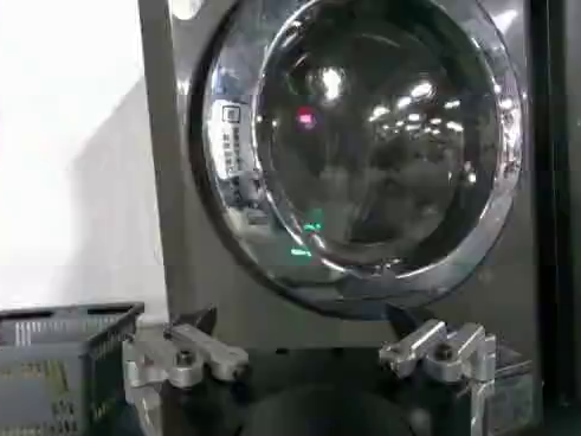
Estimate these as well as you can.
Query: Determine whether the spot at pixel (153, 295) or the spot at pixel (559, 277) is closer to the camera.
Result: The spot at pixel (559, 277)
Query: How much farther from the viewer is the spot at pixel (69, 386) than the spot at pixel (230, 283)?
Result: 17.0 cm
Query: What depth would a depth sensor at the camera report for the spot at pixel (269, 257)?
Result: 54.3 cm
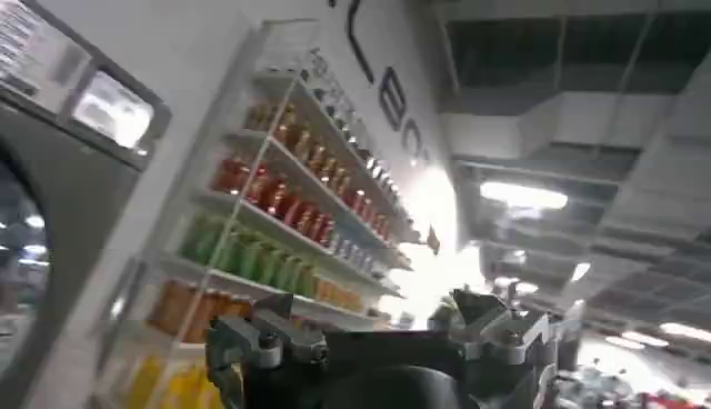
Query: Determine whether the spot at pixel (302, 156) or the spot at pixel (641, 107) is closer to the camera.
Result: The spot at pixel (302, 156)
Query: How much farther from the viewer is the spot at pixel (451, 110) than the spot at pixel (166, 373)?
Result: 310.5 cm
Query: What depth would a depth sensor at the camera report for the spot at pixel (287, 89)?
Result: 179.2 cm
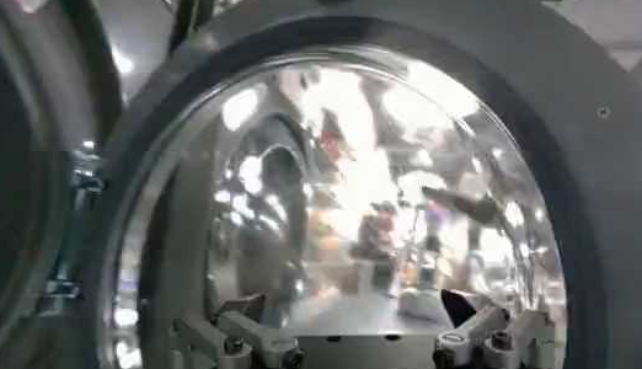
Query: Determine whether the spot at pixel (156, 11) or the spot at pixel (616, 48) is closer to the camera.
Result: The spot at pixel (156, 11)
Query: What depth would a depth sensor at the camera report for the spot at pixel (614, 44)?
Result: 454.6 cm
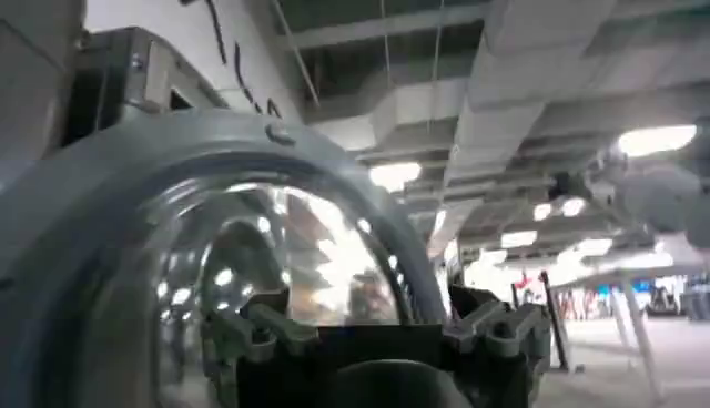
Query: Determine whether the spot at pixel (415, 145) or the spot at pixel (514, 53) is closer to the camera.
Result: The spot at pixel (514, 53)
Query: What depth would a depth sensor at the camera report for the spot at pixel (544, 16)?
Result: 358.8 cm
